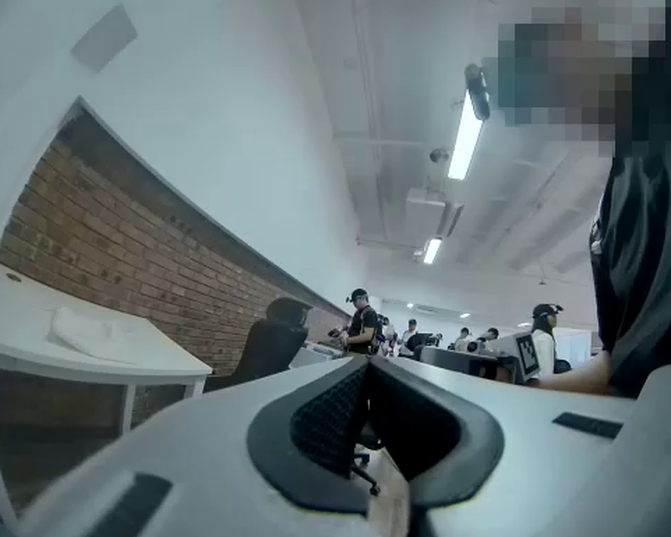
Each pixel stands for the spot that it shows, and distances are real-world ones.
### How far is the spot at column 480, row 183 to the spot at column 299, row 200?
2.29 metres

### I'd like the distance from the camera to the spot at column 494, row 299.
3.68 metres

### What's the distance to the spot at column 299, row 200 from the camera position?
1.94 metres

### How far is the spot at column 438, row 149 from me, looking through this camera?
1.74 metres

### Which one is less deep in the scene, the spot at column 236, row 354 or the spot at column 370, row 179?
the spot at column 236, row 354

